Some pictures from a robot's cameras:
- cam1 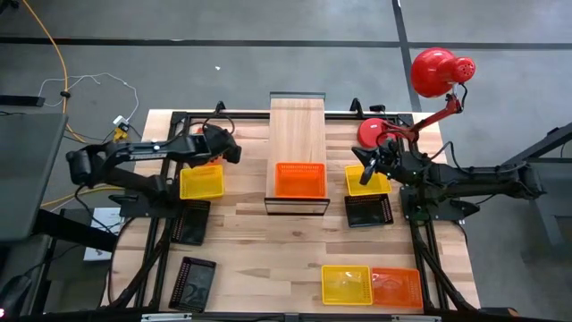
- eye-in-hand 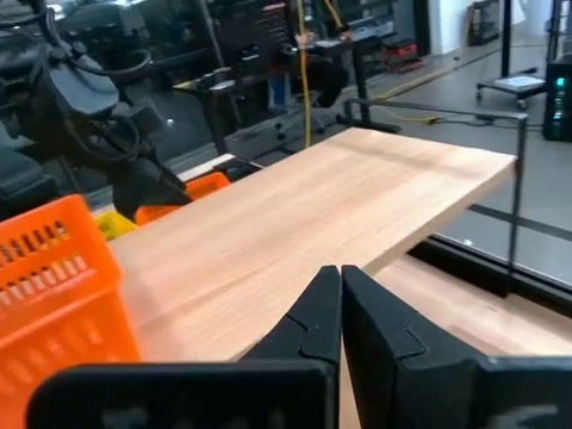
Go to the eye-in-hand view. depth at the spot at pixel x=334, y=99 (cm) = 363
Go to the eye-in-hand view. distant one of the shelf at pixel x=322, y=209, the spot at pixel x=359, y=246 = shelf at pixel x=322, y=209
